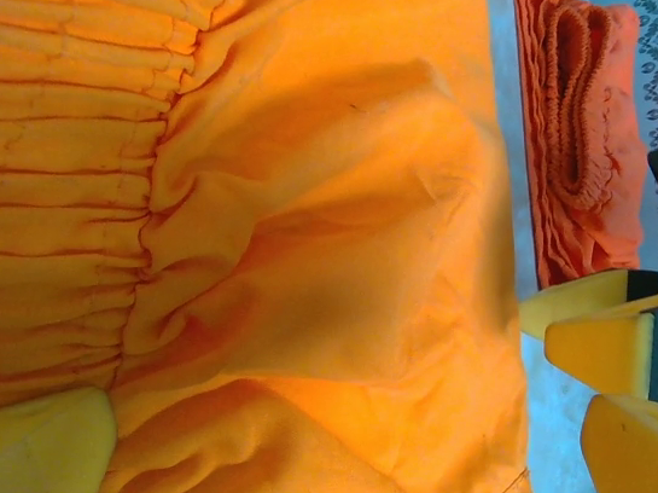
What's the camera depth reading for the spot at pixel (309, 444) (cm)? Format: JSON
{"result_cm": 12.8}
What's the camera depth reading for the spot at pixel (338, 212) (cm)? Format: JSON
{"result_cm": 14.1}
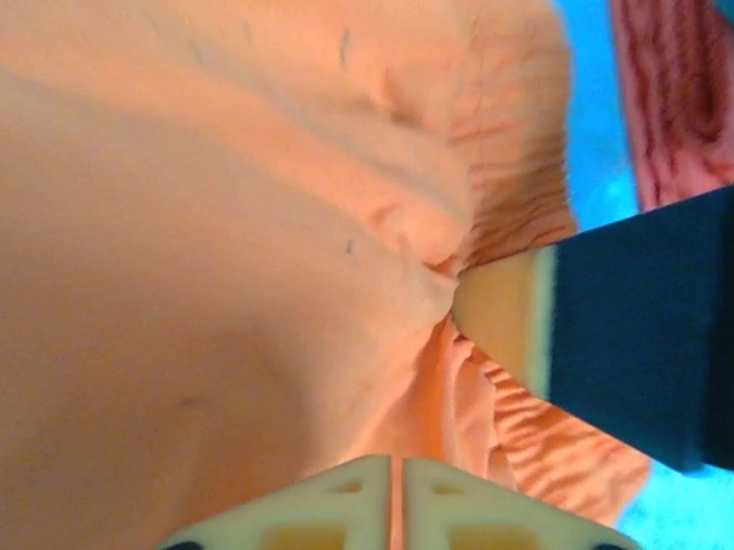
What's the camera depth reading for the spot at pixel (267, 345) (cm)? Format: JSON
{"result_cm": 13.5}
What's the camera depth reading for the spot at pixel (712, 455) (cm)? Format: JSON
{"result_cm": 11.4}
